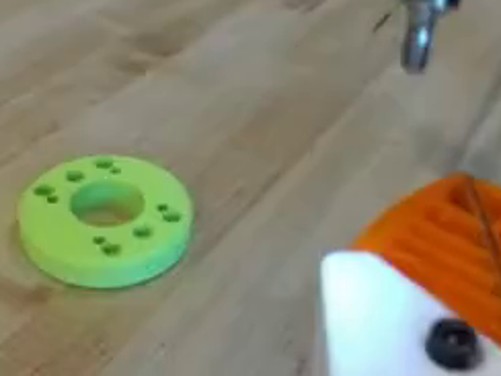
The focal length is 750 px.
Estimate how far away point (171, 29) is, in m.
0.593
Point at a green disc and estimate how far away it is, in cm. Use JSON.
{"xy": [103, 206], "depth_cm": 40.8}
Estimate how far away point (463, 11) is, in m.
0.703
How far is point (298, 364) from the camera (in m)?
0.349
